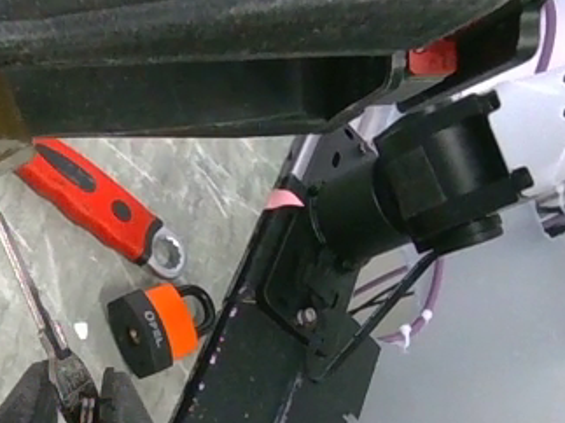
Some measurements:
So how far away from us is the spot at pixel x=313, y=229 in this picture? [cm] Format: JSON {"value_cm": 54.6}
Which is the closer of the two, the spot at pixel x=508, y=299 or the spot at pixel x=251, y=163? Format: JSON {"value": "spot at pixel x=251, y=163"}
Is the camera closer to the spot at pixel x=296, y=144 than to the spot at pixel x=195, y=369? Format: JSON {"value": false}
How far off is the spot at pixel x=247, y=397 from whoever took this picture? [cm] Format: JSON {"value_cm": 46.1}
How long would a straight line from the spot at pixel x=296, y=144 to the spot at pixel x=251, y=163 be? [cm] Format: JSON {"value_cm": 6.2}
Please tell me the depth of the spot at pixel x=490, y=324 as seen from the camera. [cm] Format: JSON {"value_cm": 69.6}
